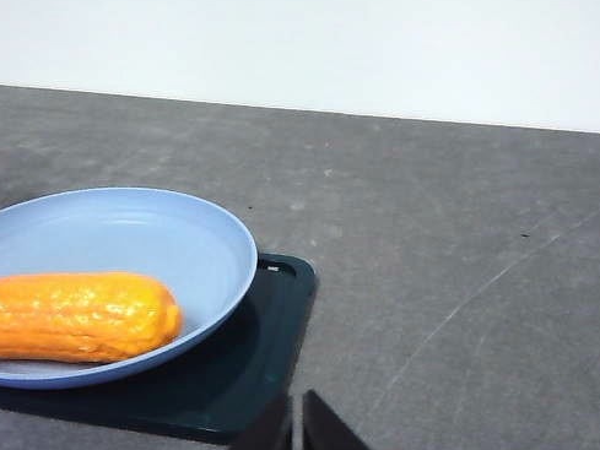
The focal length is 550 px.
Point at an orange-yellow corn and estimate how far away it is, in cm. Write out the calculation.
Pixel: (47, 316)
Edges: (48, 274), (48, 359)
Apparent size = 359 - 274 = 85 px
Actual size: about 4.5 cm
Distance = focal length * actual size / apparent size = 550 * 4.5 / 85 = 29.1 cm
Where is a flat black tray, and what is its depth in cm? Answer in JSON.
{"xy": [249, 368], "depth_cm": 30.4}
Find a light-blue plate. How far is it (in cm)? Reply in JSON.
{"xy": [126, 233], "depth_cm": 41.0}
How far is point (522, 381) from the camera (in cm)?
30.8
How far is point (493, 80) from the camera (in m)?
0.661
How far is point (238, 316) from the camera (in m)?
0.344
